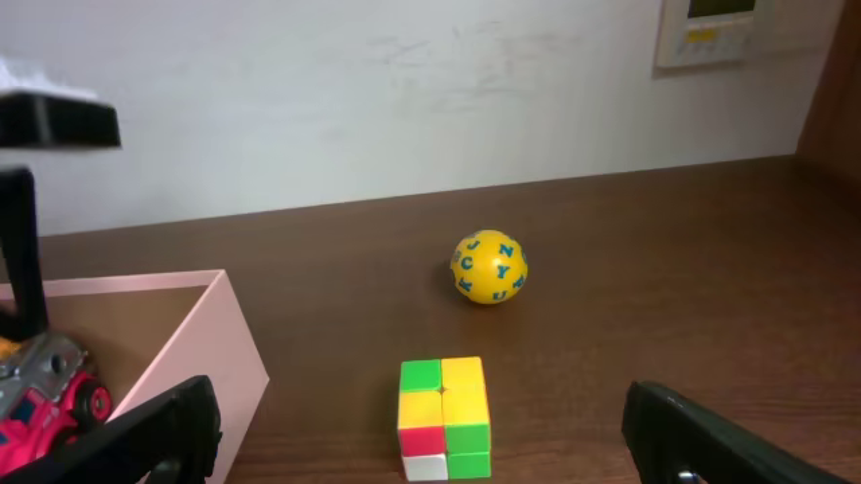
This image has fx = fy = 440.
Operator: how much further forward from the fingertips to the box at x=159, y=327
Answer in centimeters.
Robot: Approximately 17.7 centimeters.
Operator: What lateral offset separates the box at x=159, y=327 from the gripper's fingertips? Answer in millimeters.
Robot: 188 millimeters to the left.
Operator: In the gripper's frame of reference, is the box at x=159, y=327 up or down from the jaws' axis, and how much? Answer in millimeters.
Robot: 110 millimeters down.
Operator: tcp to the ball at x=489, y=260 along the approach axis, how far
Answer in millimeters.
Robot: Approximately 246 millimeters.
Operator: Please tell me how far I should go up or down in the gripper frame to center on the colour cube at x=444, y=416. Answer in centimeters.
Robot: 11.2 centimeters down.
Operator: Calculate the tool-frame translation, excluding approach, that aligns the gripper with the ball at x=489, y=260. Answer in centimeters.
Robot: 4.9 centimeters to the right, 9.1 centimeters down.
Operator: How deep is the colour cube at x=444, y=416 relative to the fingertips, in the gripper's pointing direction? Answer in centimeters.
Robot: Approximately 10.2 centimeters.
